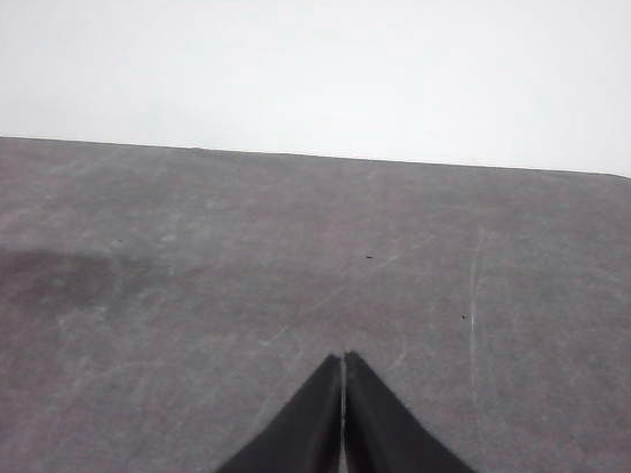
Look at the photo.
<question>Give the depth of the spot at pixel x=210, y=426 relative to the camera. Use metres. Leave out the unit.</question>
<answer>0.285</answer>
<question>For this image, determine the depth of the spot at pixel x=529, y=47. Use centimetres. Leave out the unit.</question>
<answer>63.2</answer>
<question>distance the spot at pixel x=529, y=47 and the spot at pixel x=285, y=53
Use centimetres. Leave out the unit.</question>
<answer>30.4</answer>
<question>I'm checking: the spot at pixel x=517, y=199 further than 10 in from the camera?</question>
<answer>yes</answer>
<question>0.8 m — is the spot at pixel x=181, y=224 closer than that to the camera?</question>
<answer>yes</answer>
